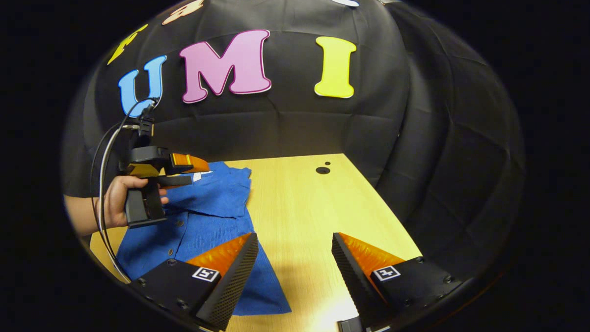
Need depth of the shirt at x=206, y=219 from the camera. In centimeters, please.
34.0 centimeters.
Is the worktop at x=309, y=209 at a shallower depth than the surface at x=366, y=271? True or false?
False.
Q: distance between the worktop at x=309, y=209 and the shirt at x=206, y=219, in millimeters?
274 millimeters.
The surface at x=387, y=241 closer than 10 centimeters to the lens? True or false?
False.
